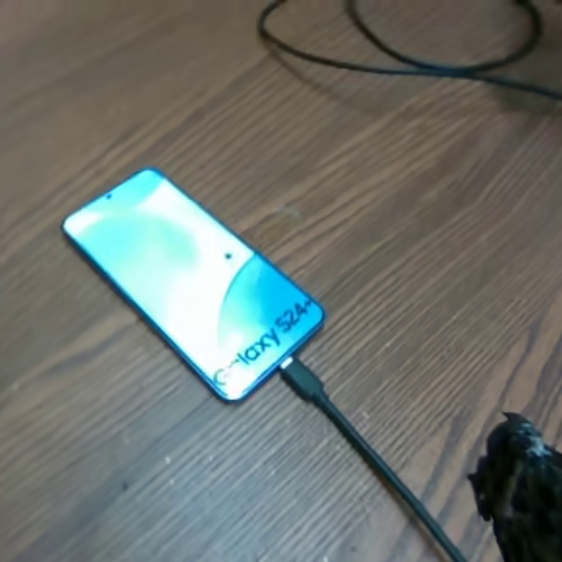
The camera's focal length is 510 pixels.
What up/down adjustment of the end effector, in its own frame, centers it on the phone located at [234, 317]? Down: 0.064 m.
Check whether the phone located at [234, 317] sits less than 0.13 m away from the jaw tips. Nope.
